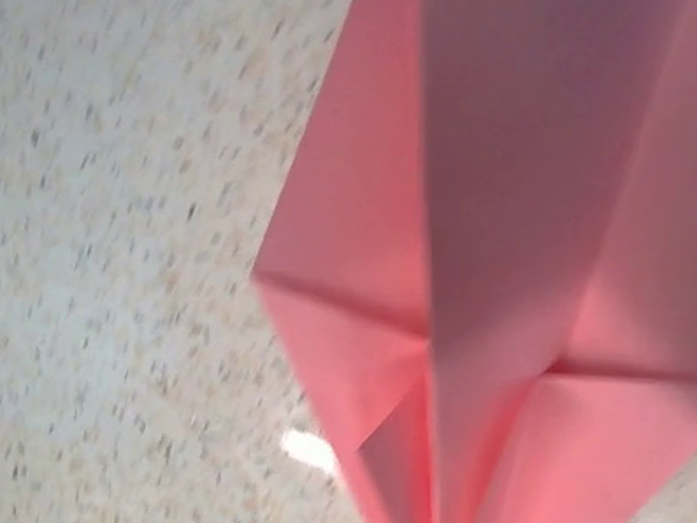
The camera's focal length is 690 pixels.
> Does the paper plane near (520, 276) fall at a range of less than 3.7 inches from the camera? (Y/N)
N
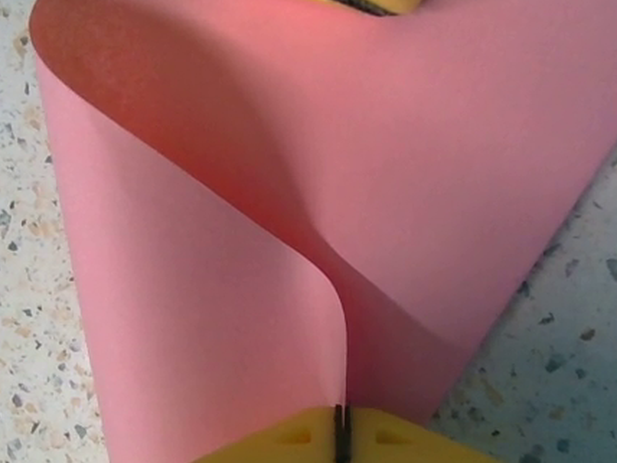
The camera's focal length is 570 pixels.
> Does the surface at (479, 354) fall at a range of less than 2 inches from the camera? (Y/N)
N
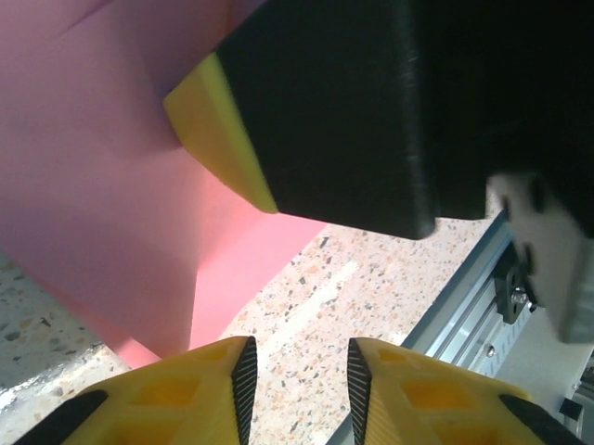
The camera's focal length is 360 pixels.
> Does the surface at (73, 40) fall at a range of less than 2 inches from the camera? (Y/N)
N
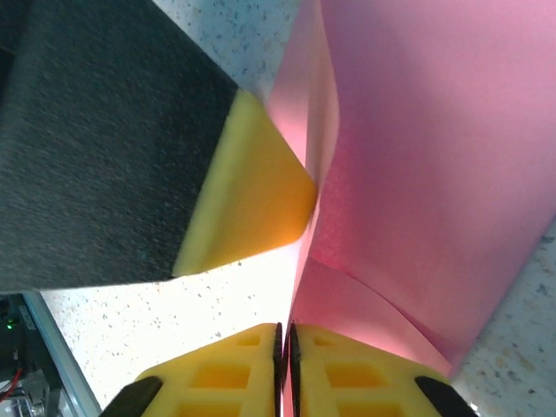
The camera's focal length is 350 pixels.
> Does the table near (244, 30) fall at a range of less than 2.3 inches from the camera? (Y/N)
N
